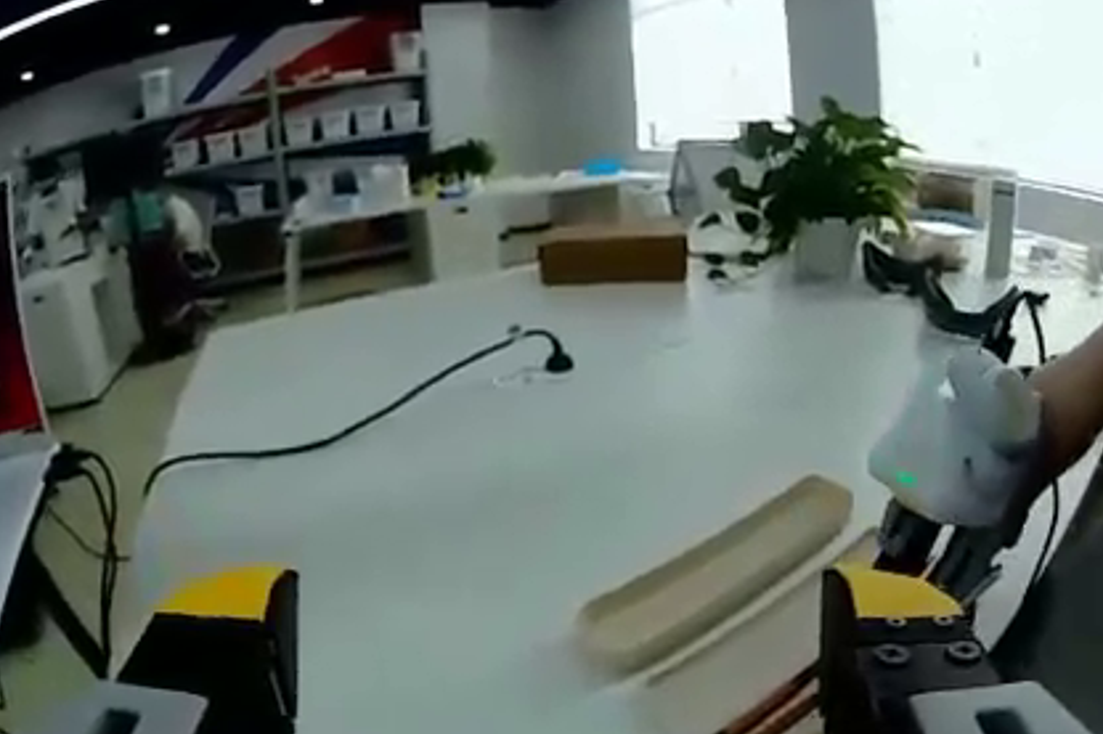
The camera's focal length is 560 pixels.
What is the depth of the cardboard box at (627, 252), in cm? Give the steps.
Physical size ≈ 29.4 cm
Opposite edges: (539, 254), (685, 251)
Size in pixels = √((685 − 539)² + (254 − 251)²) = 146 px
Depth = focal length × physical size ÷ size in pixels = 560 × 29.4 ÷ 146 = 112.8 cm
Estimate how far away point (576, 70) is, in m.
5.456
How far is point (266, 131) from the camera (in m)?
4.865
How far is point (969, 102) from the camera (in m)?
2.074
